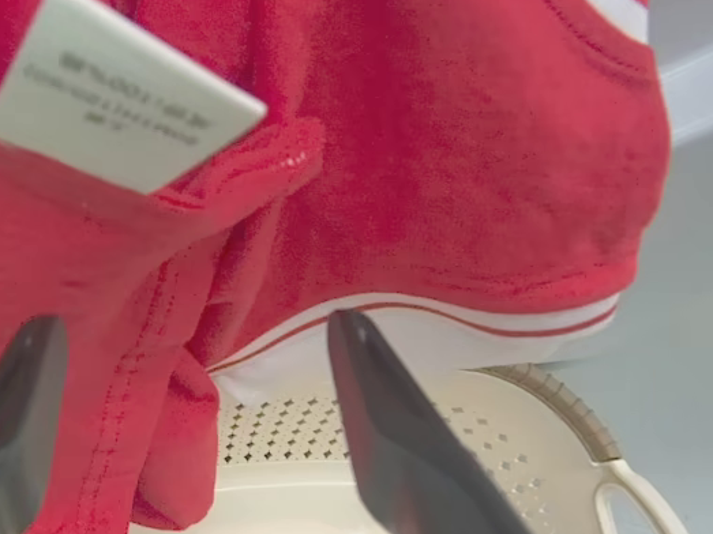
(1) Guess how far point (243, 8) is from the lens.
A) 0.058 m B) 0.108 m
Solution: B)
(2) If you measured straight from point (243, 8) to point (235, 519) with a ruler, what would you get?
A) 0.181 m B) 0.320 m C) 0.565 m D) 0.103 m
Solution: B)
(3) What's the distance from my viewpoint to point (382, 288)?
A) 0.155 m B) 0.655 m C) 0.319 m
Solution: A)
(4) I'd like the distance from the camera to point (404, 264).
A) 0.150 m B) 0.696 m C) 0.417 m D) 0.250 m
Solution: A)
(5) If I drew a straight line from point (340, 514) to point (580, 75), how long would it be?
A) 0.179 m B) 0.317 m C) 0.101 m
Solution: B)
